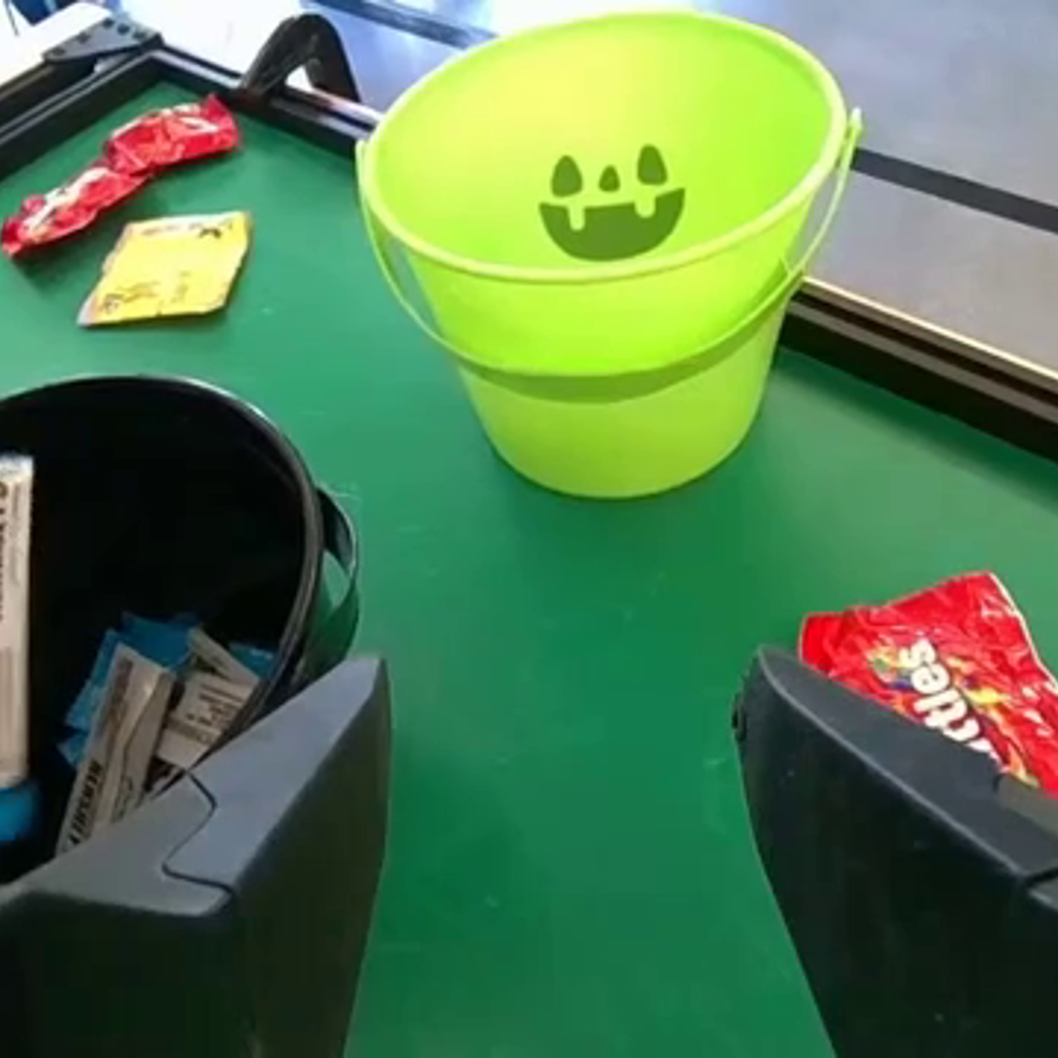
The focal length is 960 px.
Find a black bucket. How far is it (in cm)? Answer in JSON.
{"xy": [183, 518], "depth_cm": 29.3}
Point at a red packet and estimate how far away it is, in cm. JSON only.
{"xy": [933, 650], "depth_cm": 29.0}
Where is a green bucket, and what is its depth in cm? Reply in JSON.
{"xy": [601, 163], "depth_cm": 37.3}
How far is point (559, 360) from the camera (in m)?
0.281
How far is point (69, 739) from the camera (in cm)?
31.5
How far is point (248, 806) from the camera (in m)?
0.067
